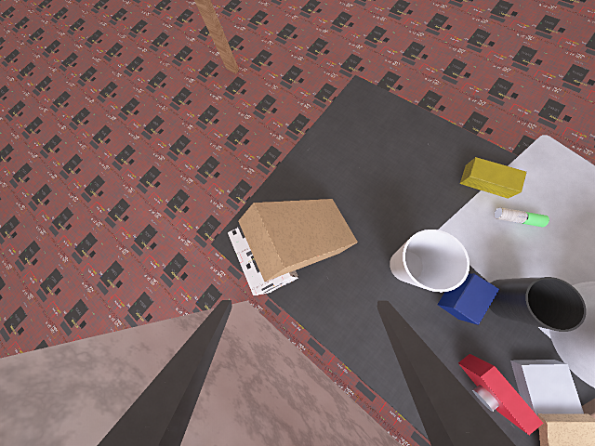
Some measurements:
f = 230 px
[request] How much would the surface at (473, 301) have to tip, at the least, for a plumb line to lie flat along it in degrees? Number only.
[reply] 90
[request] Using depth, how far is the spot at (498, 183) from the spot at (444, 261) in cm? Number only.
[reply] 19
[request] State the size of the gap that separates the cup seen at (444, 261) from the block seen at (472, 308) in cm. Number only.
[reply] 4
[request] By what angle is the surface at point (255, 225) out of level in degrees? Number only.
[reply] 41
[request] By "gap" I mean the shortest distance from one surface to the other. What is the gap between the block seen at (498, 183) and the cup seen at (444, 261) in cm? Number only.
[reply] 16
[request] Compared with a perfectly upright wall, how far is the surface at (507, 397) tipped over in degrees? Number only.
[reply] 90
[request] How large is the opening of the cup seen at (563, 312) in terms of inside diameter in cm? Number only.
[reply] 6
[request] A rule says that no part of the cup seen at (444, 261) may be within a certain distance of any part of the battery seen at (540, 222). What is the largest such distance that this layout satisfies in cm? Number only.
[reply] 15
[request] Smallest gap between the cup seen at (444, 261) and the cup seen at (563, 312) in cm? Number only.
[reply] 9
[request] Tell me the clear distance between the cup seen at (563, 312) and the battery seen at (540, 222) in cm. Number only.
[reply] 10
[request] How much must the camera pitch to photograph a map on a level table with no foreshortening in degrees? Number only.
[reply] 16
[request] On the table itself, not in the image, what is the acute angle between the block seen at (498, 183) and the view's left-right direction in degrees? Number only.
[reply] 24
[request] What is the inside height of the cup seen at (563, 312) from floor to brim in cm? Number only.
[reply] 8
